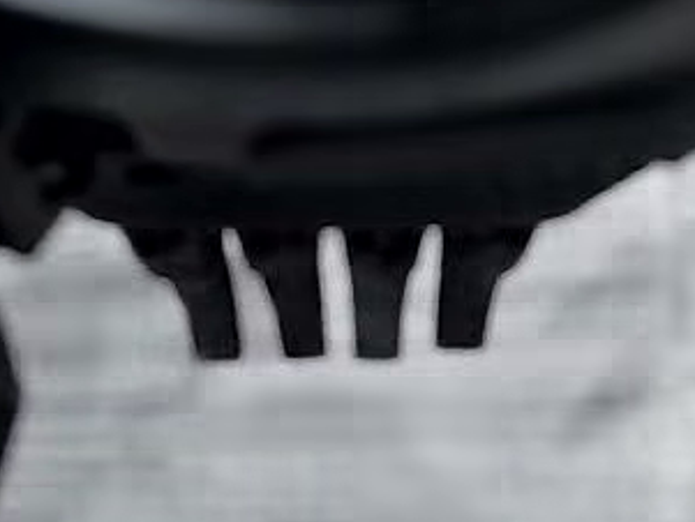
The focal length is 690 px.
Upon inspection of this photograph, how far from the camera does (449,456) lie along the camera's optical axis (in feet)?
1.89

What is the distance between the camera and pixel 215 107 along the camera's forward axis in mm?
53

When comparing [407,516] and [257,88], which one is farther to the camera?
[407,516]

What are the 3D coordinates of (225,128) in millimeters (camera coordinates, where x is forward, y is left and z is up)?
(54, 9, 10)

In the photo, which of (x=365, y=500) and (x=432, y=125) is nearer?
(x=432, y=125)

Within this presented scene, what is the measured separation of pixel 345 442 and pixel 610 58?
1.913ft

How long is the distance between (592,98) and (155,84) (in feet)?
0.10

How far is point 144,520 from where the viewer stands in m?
0.64

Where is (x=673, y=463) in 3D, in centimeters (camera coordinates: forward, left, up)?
(52.5, -25.5, -15.7)

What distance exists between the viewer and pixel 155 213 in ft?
0.24

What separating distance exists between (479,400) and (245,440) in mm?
219

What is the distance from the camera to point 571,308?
1.892 feet

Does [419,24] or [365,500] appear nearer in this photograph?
[419,24]

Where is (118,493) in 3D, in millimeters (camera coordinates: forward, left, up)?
(658, 224, -227)

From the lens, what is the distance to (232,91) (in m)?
0.05

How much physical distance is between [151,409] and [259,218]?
647 millimetres

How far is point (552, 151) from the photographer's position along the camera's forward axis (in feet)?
0.18

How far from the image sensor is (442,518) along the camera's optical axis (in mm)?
564

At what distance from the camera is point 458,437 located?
1.894 ft

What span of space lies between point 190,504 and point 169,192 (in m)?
0.63

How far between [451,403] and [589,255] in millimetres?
168
